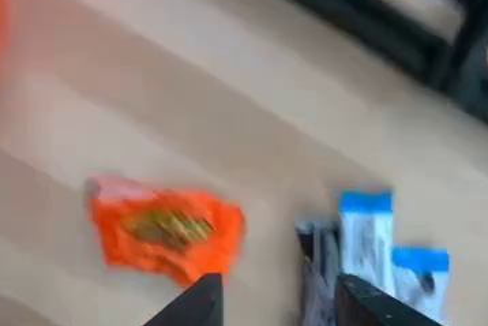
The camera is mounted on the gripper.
[request] Left or right of the claw is the orange-wrapped candy near (171, 231)? Use a full sentence.
[reply] To reach the orange-wrapped candy near (171, 231), the hand has to go left.
[request] How much approach distance remains between the fingertips and the orange-wrapped candy near (171, 231) in cm? Use a full sentence.
[reply] The forward offset of the orange-wrapped candy near (171, 231) from the gripper's fingertips along the gripper's pointing direction is 11.6 cm.
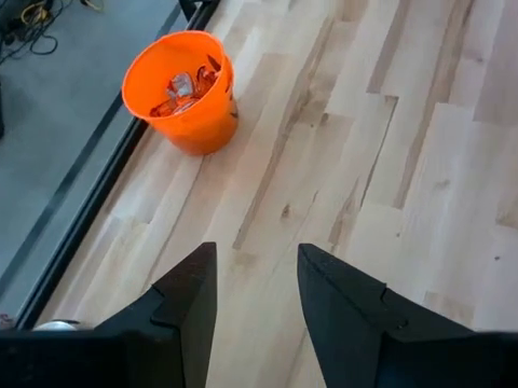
[request] Left or right of the claw is the orange bucket near (198, 128)? Use a full sentence.
[reply] To reach the orange bucket near (198, 128), the hand has to go left.
[request] How much approach distance remains between the fingertips and the orange bucket near (198, 128) in cm? Use a full sentence.
[reply] The forward offset of the orange bucket near (198, 128) from the gripper's fingertips along the gripper's pointing direction is 36.2 cm.
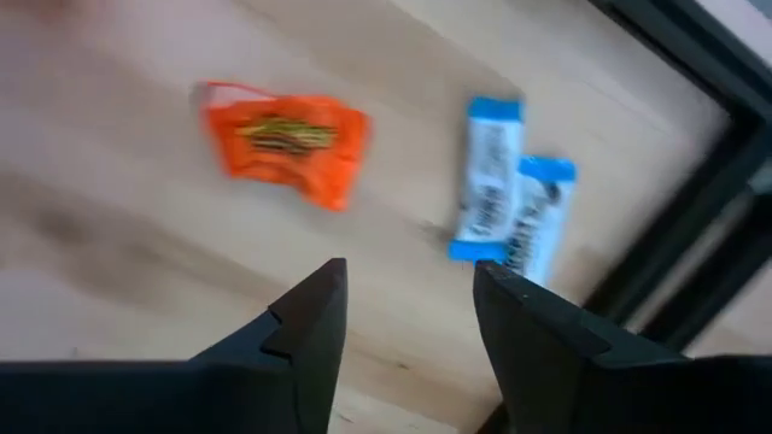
[request] Left or right of the claw is the orange wrapper near (291, 138)? Use a full sentence.
[reply] To reach the orange wrapper near (291, 138), the hand has to go left.
[request] How much approach distance remains between the fingertips and the orange wrapper near (291, 138) in cm? Use a full sentence.
[reply] The forward offset of the orange wrapper near (291, 138) from the gripper's fingertips along the gripper's pointing direction is 9.7 cm.
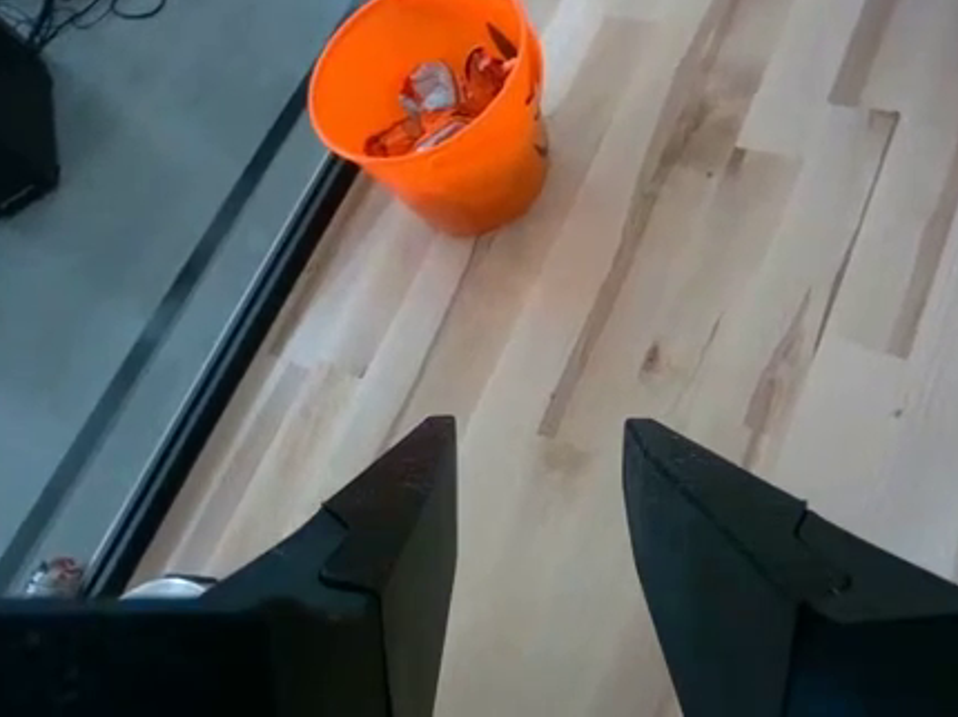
[request] Left or right of the claw is the orange bucket near (466, 181)? Use a full sentence.
[reply] To reach the orange bucket near (466, 181), the hand has to go left.
[request] How much approach distance remains between the fingertips and the orange bucket near (466, 181) in cm? Use a full sentence.
[reply] The forward offset of the orange bucket near (466, 181) from the gripper's fingertips along the gripper's pointing direction is 35.2 cm.
